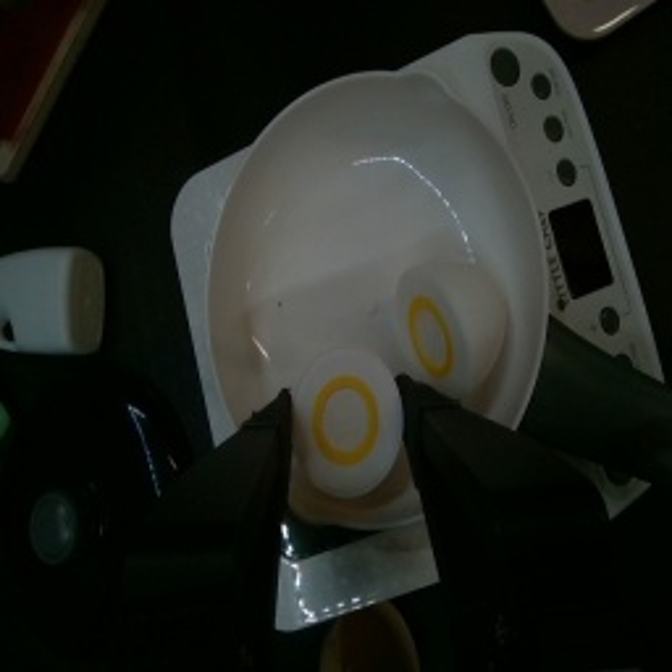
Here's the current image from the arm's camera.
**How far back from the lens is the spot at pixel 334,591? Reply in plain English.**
In this image, the depth of the spot at pixel 334,591 is roughly 17.1 cm.

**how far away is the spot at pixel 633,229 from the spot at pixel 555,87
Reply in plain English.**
The spot at pixel 555,87 and the spot at pixel 633,229 are 6.5 cm apart.

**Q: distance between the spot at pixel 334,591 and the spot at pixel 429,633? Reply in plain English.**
Taking depth into account, the spot at pixel 334,591 and the spot at pixel 429,633 are 5.5 cm apart.

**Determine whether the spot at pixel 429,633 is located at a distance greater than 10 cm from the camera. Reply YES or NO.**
YES

